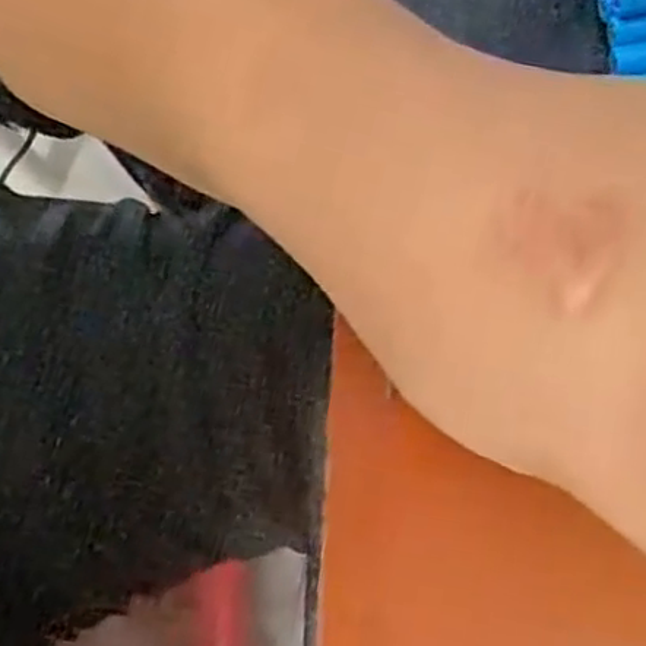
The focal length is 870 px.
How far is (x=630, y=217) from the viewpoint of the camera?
11.2 cm

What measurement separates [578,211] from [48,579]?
40.3 centimetres

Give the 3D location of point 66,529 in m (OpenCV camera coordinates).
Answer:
(-0.122, 0.098, 0.457)

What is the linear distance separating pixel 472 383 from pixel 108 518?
35.7 centimetres

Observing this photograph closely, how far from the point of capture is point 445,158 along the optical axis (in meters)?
0.134

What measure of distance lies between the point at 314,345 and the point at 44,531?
0.155 m

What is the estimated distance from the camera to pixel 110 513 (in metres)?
0.460

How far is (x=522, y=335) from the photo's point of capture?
13.0 centimetres

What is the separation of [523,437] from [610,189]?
44 millimetres

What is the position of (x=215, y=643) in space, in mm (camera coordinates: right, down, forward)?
(-91, 282, 842)

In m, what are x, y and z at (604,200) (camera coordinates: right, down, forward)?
(0.038, -0.016, 0.114)

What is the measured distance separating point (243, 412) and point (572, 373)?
0.346m

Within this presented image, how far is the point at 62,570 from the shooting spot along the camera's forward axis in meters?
0.458

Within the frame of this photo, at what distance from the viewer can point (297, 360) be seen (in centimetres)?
45.5

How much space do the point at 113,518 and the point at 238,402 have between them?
0.265ft

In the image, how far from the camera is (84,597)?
460 mm

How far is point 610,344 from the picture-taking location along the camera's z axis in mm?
124

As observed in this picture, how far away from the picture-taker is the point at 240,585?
0.871 metres
